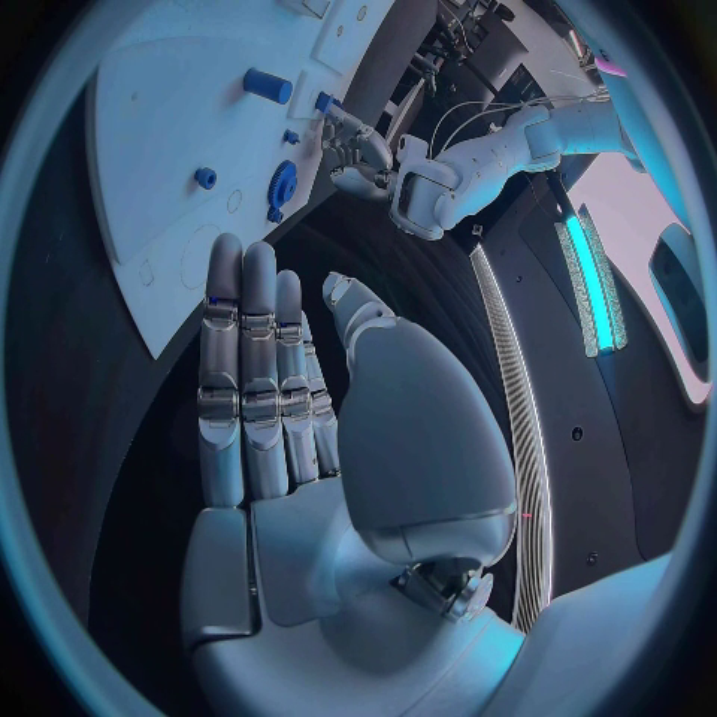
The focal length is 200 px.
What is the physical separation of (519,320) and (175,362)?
2.61 metres

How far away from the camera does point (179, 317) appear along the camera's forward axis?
176 mm

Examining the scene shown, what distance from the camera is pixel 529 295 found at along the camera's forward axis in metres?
1.72

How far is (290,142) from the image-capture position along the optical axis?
0.19 m

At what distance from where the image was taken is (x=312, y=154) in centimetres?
28.6

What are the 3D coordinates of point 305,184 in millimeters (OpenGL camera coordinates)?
(-94, 278, -339)

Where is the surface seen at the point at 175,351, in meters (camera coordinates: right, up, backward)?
(-0.230, 0.007, -0.202)

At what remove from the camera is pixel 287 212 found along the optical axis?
13.25 inches

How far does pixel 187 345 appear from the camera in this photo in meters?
0.23

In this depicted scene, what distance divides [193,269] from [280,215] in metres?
0.15

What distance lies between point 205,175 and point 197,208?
0.04 metres

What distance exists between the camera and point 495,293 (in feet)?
6.97

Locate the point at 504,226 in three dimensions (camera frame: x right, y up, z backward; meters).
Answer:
(2.362, 1.654, -2.355)

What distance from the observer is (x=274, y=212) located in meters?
0.26

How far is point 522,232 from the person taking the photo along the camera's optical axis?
2.05m
